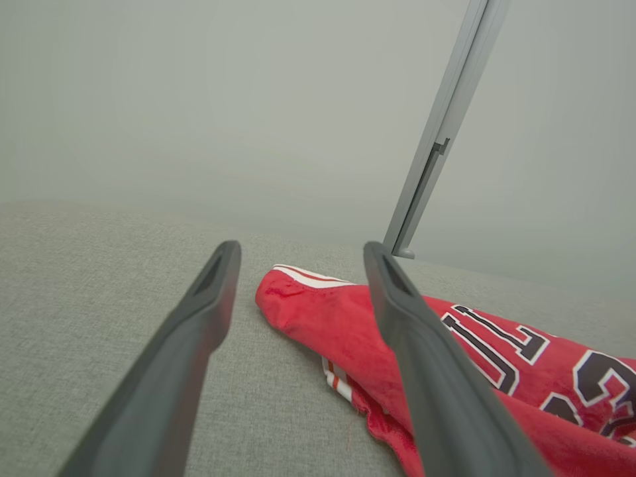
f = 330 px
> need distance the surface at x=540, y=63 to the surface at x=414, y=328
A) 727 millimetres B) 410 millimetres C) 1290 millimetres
A
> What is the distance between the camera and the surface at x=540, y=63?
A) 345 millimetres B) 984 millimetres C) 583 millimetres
C
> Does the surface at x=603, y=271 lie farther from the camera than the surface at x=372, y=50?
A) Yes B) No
A
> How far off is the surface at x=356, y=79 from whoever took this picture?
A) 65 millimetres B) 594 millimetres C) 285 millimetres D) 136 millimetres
B
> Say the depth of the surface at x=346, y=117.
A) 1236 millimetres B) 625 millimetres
B
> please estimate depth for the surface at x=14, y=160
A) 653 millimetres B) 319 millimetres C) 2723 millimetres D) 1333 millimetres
A
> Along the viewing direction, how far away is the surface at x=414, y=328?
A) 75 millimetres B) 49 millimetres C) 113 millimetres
A
